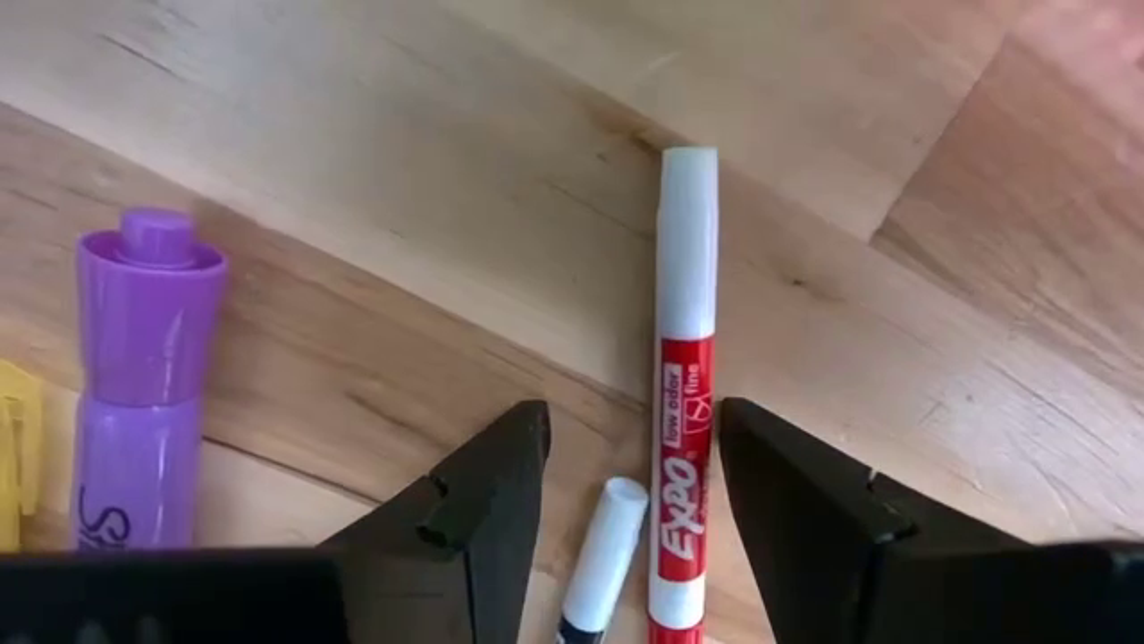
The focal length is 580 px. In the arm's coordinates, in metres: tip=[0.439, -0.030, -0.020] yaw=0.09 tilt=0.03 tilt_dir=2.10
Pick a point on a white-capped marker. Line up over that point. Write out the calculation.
White-capped marker: pixel (599, 548)
Where the gripper would land: (638, 423)
Gap right in the image ≈ -0.007 m
Gap up in the image ≈ -0.015 m
Image right, in the arm's axes = (cos(yaw), sin(yaw)) = (cos(0.09), sin(0.09)) = (0.996, 0.090)
Image up, in the arm's axes = (-sin(yaw), cos(yaw)) = (-0.090, 0.996)
Move = gap right × image right + gap up × image up = -0.007 × (0.996, 0.090) + (-0.015) × (-0.090, 0.996) = (-0.006, -0.016) m
Goal = tip + move = (0.439, -0.030) + (-0.006, -0.016) = (0.433, -0.046) m
Distance to move = √((-0.006)² + (-0.016)²) = 0.017 m
Lined up before moving (within 0.02 m)? 0.017 < 0.02, so yes
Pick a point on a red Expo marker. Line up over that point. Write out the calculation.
Red Expo marker: pixel (685, 358)
Where the gripper would land: (638, 423)
Gap right in the image ≈ 0.005 m
Gap up in the image ≈ 0.020 m
Image right, in the arm's axes = (cos(yaw), sin(yaw)) = (cos(0.09), sin(0.09)) = (0.996, 0.090)
Image up, in the arm's axes = (-sin(yaw), cos(yaw)) = (-0.090, 0.996)
Move = gap right × image right + gap up × image up = 0.005 × (0.996, 0.090) + 0.020 × (-0.090, 0.996) = (0.003, 0.020) m
Goal = tip + move = (0.439, -0.030) + (0.003, 0.020) = (0.442, -0.010) m
Distance to move = √(0.003² + 0.020²) = 0.02022 m
Lined up before moving (within 0.02 m)? 0.02022 ≥ 0.02, so no
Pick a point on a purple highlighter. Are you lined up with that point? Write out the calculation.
Purple highlighter: pixel (133, 374)
Where the gripper would land: (638, 423)
Gap right in the image ≈ -0.073 m
Gap up in the image ≈ 0.020 m
Image right, in the arm's axes = (cos(yaw), sin(yaw)) = (cos(0.09), sin(0.09)) = (0.996, 0.090)
Image up, in the arm's axes = (-sin(yaw), cos(yaw)) = (-0.090, 0.996)
Move = gap right × image right + gap up × image up = -0.073 × (0.996, 0.090) + 0.020 × (-0.090, 0.996) = (-0.075, 0.013) m
Goal = tip + move = (0.439, -0.030) + (-0.075, 0.013) = (0.364, -0.017) m
Distance to move = √((-0.075)² + 0.013²) = 0.076 m
Lined up (within 0.02 m)? 0.076 ≥ 0.02, so no
